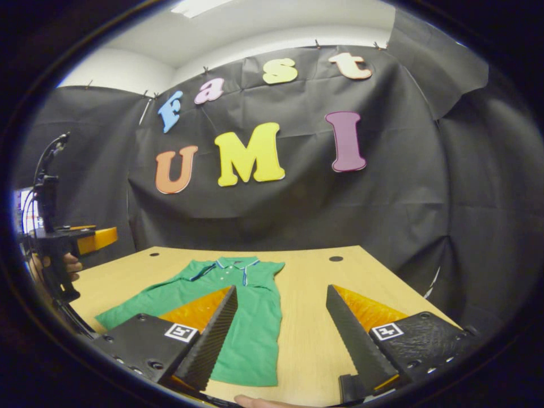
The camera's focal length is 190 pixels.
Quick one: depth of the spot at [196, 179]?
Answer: 91 centimeters
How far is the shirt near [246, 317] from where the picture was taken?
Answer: 32 centimeters
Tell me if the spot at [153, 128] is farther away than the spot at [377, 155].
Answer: yes
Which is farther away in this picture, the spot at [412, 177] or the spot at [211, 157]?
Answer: the spot at [211, 157]
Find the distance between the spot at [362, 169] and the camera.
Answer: 69 centimeters
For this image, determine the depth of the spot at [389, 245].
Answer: 64 centimeters
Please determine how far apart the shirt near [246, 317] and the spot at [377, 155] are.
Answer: 81 centimeters
